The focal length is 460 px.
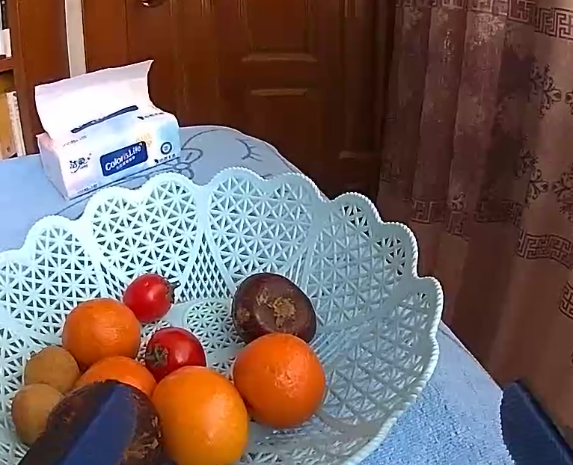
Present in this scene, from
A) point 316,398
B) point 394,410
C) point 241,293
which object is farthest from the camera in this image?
point 241,293

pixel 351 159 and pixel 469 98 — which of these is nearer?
pixel 469 98

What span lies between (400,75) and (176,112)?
22.98 inches

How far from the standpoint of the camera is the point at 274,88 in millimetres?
1131

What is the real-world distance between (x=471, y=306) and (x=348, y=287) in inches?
29.93

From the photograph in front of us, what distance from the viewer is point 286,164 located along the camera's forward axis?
0.472 m

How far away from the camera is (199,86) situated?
44.23 inches

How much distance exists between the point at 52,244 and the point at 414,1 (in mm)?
797

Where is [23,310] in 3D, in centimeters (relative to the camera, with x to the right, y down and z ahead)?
(-13.6, 3.8, 20.7)

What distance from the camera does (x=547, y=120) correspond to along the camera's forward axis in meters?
0.653

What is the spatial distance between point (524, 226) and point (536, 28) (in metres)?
0.362

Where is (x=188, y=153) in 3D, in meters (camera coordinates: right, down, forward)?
(-0.100, -0.081, 0.459)

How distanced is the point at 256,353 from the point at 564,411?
1.863 ft

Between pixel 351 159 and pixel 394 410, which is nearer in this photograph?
pixel 394 410

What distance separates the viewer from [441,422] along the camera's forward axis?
0.181 m

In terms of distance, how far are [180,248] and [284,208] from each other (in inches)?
2.65

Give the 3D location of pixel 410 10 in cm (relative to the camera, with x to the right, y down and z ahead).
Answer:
(23.4, -43.6, 79.8)

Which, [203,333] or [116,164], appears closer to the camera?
[203,333]

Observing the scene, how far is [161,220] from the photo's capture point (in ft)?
0.904

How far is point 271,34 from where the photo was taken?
3.509 ft

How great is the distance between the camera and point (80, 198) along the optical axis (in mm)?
386

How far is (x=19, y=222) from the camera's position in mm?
347

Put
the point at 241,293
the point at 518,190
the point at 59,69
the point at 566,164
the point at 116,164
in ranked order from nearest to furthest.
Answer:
the point at 241,293 → the point at 116,164 → the point at 566,164 → the point at 518,190 → the point at 59,69
